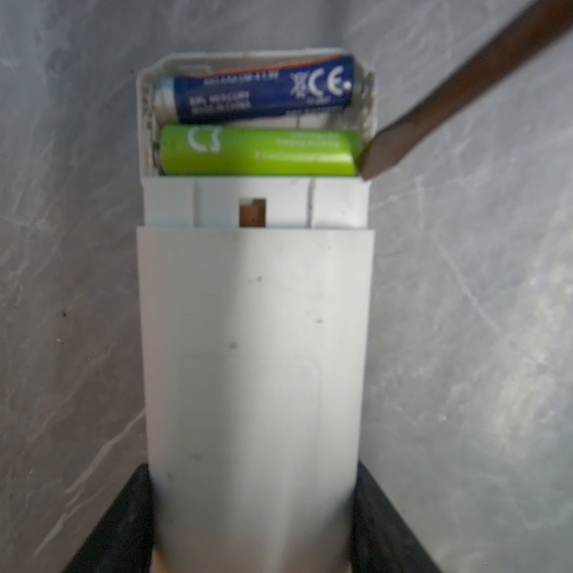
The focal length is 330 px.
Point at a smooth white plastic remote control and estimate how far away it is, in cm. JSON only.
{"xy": [250, 334], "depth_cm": 7.1}
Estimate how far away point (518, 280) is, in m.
0.077
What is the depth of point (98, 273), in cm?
10.9
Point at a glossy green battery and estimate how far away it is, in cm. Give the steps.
Location: (258, 152)
Edges: (159, 149), (359, 154)
Span in the image = √((359 − 159)² + (154 − 149)²) = 200 px
Physical span ≈ 4.2 cm
Depth = focal length × physical span / span in the image = 330 × 4.2 / 200 = 6.9 cm
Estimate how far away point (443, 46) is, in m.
0.074
